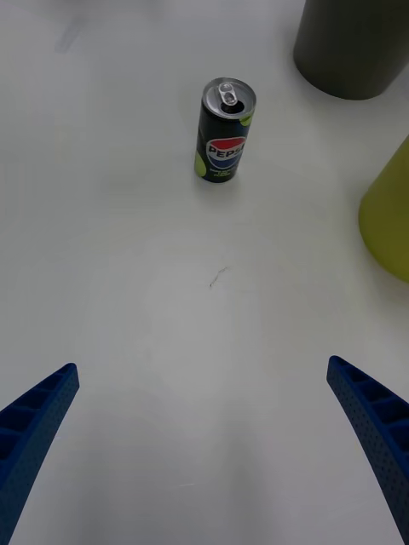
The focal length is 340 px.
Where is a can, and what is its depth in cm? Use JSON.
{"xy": [226, 112], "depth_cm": 31.0}
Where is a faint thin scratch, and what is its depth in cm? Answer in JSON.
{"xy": [225, 269], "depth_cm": 35.6}
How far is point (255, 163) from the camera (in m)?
0.414
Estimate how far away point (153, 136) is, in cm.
40.6
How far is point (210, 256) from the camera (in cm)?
35.9
